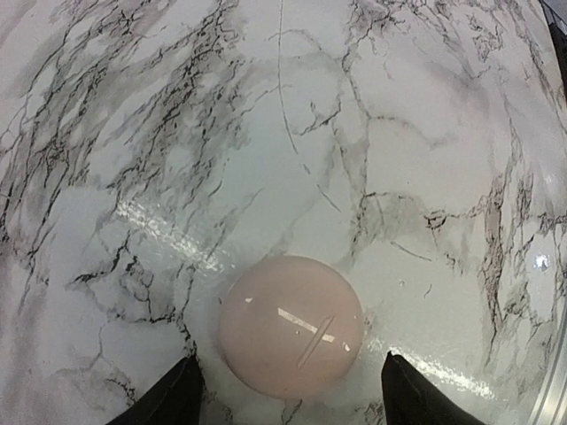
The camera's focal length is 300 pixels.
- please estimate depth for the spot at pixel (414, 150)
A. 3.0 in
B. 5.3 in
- B
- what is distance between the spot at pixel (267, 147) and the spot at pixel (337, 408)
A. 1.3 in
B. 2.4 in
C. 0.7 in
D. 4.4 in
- D
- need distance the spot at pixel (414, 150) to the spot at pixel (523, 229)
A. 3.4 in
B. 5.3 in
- A
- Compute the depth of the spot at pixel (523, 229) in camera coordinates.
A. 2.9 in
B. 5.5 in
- B
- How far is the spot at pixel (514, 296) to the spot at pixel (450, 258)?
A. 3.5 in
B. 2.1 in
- B
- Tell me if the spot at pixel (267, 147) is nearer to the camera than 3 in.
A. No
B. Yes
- A
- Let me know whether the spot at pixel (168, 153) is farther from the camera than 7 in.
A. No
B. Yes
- A
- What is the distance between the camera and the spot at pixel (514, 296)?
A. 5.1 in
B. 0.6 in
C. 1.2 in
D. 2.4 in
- A
